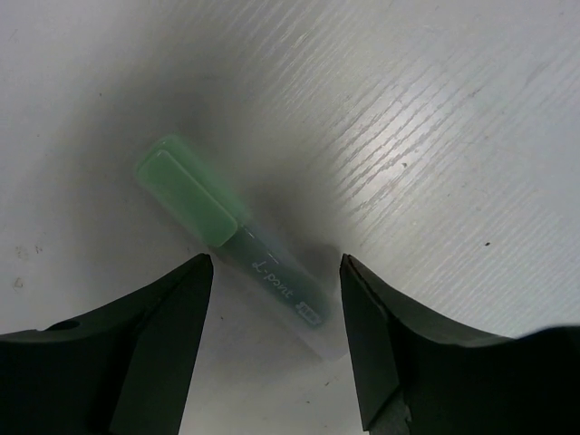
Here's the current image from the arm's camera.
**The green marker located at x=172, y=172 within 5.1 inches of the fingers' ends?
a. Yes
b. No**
a.

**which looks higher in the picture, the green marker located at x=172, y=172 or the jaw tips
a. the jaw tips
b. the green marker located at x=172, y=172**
b.

